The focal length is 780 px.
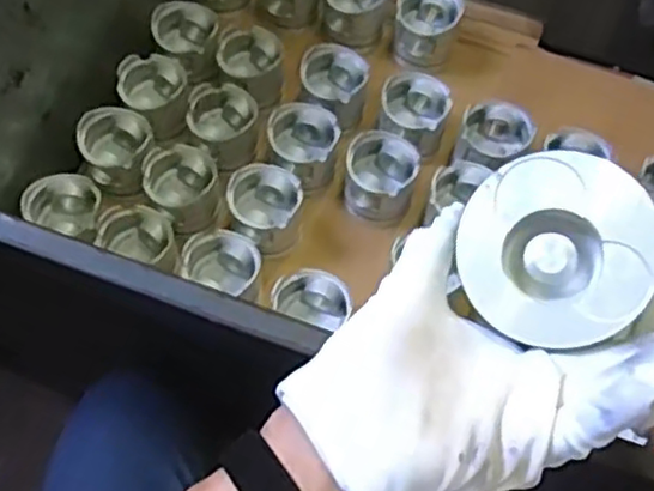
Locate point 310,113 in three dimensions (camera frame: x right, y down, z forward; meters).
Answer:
(-0.022, -0.175, 1.040)

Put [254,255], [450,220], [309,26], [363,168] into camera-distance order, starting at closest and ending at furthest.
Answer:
1. [450,220]
2. [254,255]
3. [363,168]
4. [309,26]

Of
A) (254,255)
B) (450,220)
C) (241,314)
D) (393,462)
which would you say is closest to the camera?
(393,462)

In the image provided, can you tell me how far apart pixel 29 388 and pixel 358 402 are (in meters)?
1.007

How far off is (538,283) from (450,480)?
112 millimetres

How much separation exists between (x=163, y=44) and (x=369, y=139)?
337 millimetres

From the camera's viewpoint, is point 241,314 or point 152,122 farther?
point 152,122

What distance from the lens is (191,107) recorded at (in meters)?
1.019

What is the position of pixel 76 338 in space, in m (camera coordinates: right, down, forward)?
(-0.392, 0.145, 1.204)

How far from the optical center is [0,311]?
44.11 inches

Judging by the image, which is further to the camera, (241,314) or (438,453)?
(241,314)

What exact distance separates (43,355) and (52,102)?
42.4 cm

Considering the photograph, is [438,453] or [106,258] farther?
[106,258]

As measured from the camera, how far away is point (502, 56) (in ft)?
3.828

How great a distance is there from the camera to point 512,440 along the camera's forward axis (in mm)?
325

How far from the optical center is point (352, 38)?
3.792 feet

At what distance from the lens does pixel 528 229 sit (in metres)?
0.372

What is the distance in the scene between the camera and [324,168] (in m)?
1.031

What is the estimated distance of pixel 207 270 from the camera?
3.059 ft

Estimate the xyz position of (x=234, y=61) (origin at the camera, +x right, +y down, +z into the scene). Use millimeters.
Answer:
(-130, -256, 1094)

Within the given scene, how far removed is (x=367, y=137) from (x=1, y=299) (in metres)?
0.574

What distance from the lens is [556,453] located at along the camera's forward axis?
1.069 feet

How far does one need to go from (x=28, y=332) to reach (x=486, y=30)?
0.815m
